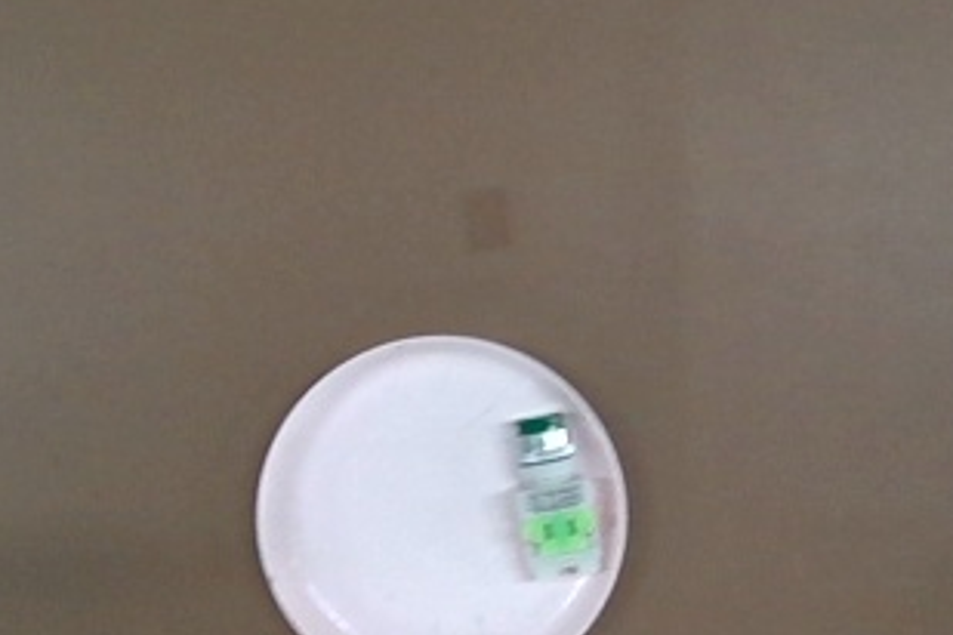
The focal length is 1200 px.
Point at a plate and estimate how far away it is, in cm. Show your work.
Pixel: (387, 568)
Endpoints: (257, 517), (627, 517)
Size in pixels = 627 - 257 = 370 px
Real size ≈ 18.7 cm
Depth = focal length · real size / size in pixels = 1200 · 18.7 / 370 = 60.6 cm
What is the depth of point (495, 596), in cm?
62.3
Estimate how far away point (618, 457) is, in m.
0.615
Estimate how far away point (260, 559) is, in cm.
60.7
